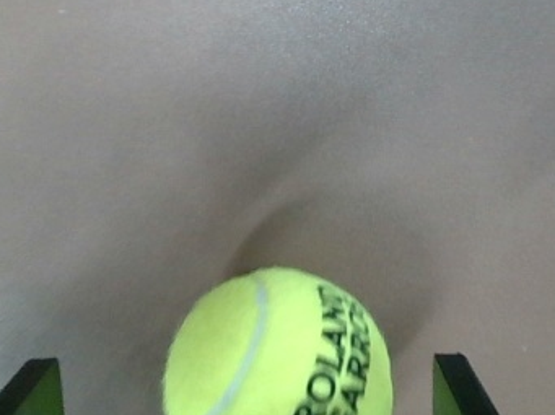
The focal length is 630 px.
> What vertical offset, in the gripper frame, lies between the yellow tennis ball and the gripper's approach axis, in centimetres?
down: 0.5cm
> Work out how far left or right the yellow tennis ball is from the claw. Report lengths in centimetres.
right: 0.7cm
> So how far away from us is the yellow tennis ball in this picture, in centimetres?
17.0cm
